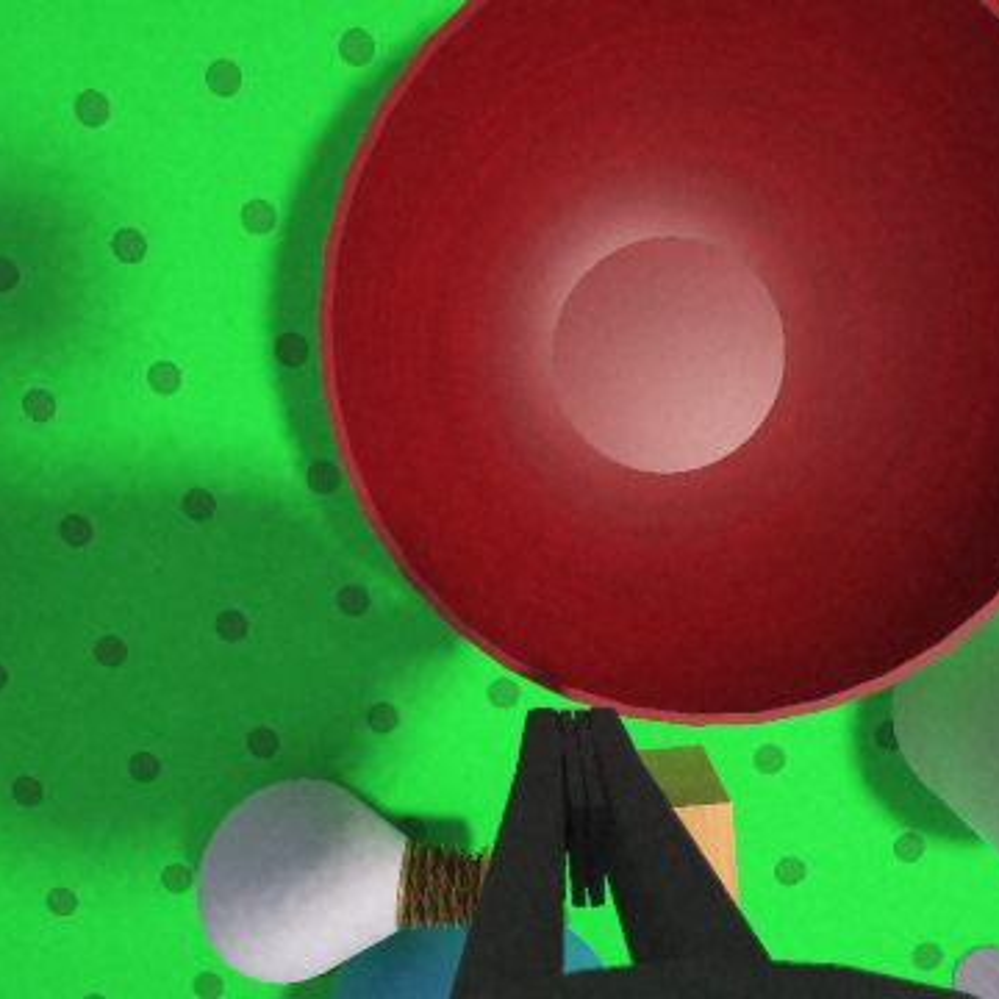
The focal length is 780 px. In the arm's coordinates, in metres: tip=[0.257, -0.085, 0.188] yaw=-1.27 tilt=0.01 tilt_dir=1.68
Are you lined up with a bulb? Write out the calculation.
Bulb: pixel (320, 881)
Going straight down, the gripper lands at: (555, 616)
Gap right in the picture ≈ -0.068 m
Gap up in the picture ≈ -0.062 m
Picture right, in the arm's axes = (cos(yaw), sin(yaw)) = (cos(-1.27), sin(-1.27)) = (0.296, -0.955)
Picture up, in the arm's axes = (-sin(yaw), cos(yaw)) = (0.955, 0.296)
Move = gap right × picture right + gap up × picture up = -0.068 × (0.296, -0.955) + (-0.062) × (0.955, 0.296) = (-0.079, 0.047) m
Goal = tip + move = (0.257, -0.085) + (-0.079, 0.047) = (0.178, -0.038) m
Length of the move = √((-0.079)² + 0.047²) = 0.092 m
Lined up (within 0.02 m)? 0.092 ≥ 0.02, so no
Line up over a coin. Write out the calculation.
Coin: pixel (986, 972)
Going straight down, the gripper lands at: (555, 616)
Gap right in the picture ≈ 0.149 m
Gap up in the picture ≈ -0.130 m
Picture right, in the arm's axes = (cos(yaw), sin(yaw)) = (cos(-1.27), sin(-1.27)) = (0.296, -0.955)
Picture up, in the arm's axes = (-sin(yaw), cos(yaw)) = (0.955, 0.296)
Move = gap right × picture right + gap up × picture up = 0.149 × (0.296, -0.955) + (-0.130) × (0.955, 0.296) = (-0.080, -0.181) m
Goal = tip + move = (0.257, -0.085) + (-0.080, -0.181) = (0.177, -0.266) m
Length of the move = √((-0.080)² + (-0.181)²) = 0.198 m
Lined up before the move (within 0.02 m)? 0.198 ≥ 0.02, so no
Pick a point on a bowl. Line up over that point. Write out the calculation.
Bowl: pixel (725, 339)
Going straight down, the gripper lands at: (555, 616)
Gap right in the picture ≈ 0.054 m
Gap up in the picture ≈ 0.089 m
Picture right, in the arm's axes = (cos(yaw), sin(yaw)) = (cos(-1.27), sin(-1.27)) = (0.296, -0.955)
Picture up, in the arm's axes = (-sin(yaw), cos(yaw)) = (0.955, 0.296)
Move = gap right × picture right + gap up × picture up = 0.054 × (0.296, -0.955) + 0.089 × (0.955, 0.296) = (0.101, -0.025) m
Goal = tip + move = (0.257, -0.085) + (0.101, -0.025) = (0.358, -0.110) m
Length of the move = √(0.101² + (-0.025)²) = 0.104 m
Lined up before the move (within 0.02 m)? 0.104 ≥ 0.02, so no
